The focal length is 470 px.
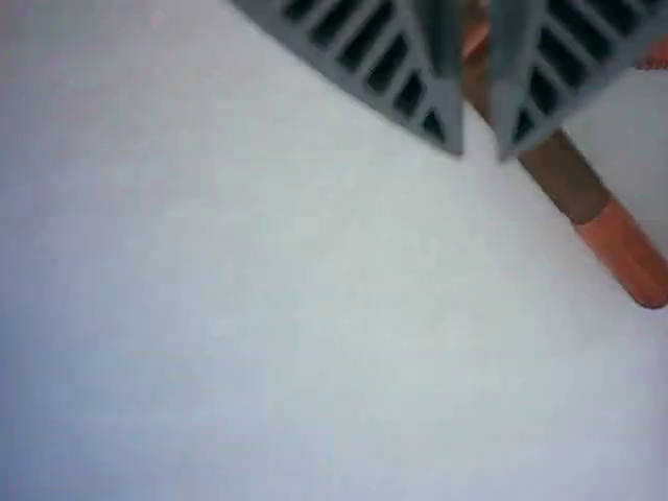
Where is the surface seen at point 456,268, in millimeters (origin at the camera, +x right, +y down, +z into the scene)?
(53, 10, 188)

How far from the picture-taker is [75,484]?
0.541 ft

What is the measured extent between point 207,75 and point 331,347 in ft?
0.487

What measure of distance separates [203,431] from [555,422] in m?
0.122

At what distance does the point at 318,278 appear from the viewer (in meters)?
0.190

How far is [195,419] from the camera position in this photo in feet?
0.561

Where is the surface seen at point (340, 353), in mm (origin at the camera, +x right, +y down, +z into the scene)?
(7, 41, 177)

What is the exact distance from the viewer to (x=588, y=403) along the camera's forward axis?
16.4 cm

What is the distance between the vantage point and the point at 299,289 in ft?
0.619

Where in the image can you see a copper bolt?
[585,209]

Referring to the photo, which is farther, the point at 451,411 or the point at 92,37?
the point at 92,37

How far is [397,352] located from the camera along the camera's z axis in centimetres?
17.6

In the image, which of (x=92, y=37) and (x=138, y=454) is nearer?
(x=138, y=454)

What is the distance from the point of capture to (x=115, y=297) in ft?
0.631

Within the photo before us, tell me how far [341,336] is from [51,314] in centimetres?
11.7

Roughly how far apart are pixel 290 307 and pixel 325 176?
61 mm

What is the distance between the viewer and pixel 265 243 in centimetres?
19.8
